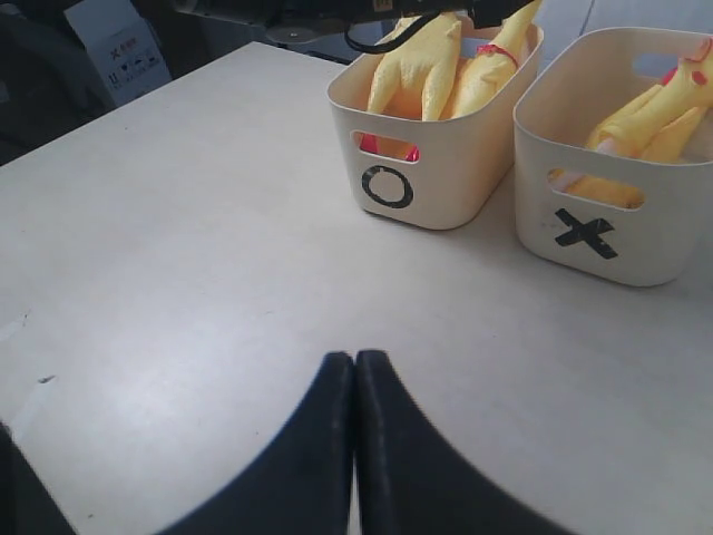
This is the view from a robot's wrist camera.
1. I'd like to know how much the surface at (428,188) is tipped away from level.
Around 81°.
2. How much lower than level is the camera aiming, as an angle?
Around 43°.
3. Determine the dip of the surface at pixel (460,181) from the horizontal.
Around 83°.
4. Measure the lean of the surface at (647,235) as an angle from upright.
Around 6°.
